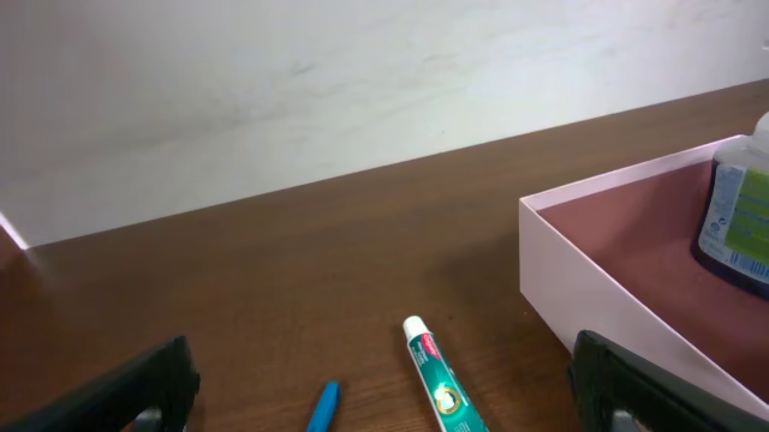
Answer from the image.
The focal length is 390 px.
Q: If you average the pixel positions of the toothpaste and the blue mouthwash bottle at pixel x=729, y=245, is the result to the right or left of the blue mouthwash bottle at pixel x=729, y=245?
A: Left
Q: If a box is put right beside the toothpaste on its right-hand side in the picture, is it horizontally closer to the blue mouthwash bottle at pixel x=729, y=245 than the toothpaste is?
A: Yes
